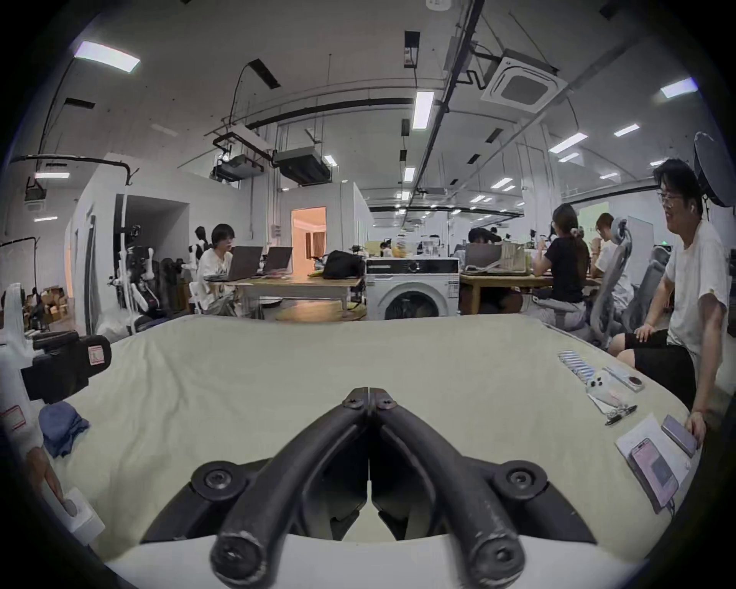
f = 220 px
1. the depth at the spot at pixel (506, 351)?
59 centimeters
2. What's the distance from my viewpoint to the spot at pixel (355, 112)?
469 centimeters
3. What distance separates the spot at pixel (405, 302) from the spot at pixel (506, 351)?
81 centimeters
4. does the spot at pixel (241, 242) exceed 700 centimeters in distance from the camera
No
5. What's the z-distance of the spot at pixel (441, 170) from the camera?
731 centimeters
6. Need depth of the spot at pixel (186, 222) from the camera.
352 centimeters
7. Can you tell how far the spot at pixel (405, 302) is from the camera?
136 centimeters
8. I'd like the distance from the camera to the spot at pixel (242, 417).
34 centimeters
